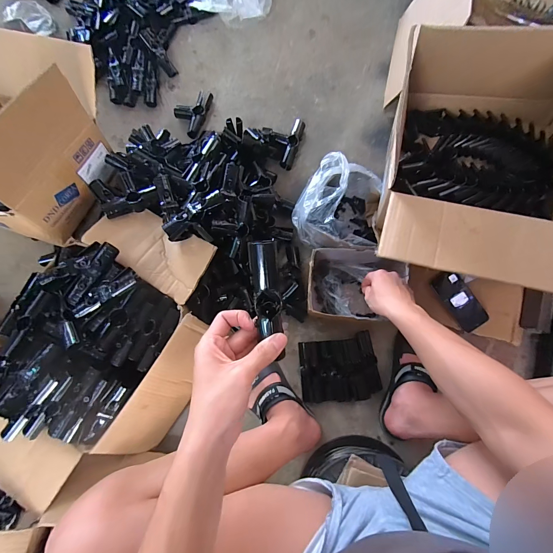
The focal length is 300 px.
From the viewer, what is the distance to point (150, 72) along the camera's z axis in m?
0.85

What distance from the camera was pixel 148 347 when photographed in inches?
22.53

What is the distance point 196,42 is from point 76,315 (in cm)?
86.5

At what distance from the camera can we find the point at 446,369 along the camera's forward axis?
399 millimetres

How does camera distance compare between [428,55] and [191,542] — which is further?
[428,55]

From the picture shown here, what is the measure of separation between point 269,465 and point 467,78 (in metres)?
0.85

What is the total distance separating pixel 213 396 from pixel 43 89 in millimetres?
663

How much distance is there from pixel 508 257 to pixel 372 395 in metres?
0.38

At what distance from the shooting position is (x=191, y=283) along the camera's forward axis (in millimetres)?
610

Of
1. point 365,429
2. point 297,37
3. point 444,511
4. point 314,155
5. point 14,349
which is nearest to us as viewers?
point 444,511

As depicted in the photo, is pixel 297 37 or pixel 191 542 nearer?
pixel 191 542

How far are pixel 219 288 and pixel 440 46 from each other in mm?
657

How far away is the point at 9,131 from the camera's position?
531mm

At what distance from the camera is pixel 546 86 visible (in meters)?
0.60

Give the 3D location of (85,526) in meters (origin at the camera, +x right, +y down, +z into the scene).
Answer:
(-0.191, 0.251, 0.301)

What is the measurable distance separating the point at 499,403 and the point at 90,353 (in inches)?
25.12

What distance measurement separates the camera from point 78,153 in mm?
677

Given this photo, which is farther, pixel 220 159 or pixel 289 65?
pixel 289 65

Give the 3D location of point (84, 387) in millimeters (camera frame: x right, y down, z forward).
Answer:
(-343, 199, 537)

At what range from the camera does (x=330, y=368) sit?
2.233ft

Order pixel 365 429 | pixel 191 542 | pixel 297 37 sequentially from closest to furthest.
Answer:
pixel 191 542 < pixel 365 429 < pixel 297 37

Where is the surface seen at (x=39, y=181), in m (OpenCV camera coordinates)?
(-0.483, -0.194, 0.612)

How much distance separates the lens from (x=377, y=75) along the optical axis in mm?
865
